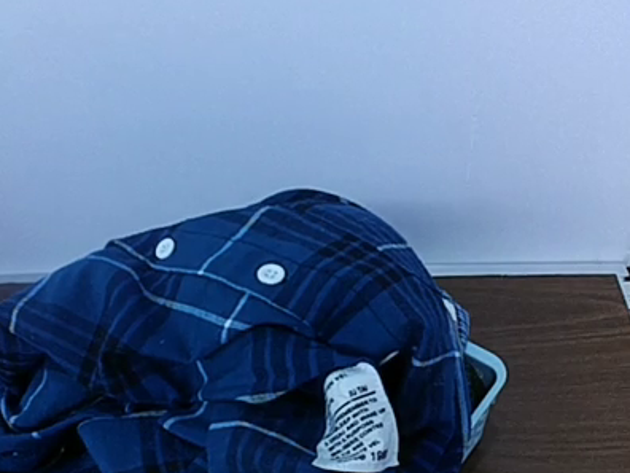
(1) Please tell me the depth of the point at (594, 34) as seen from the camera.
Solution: 40.3 cm
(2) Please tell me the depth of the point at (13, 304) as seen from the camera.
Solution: 24.6 cm
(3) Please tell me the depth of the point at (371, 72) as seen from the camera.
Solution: 46.1 cm
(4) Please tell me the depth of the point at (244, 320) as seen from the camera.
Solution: 23.5 cm
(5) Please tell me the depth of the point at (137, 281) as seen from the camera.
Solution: 26.8 cm
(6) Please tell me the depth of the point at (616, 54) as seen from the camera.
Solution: 40.9 cm
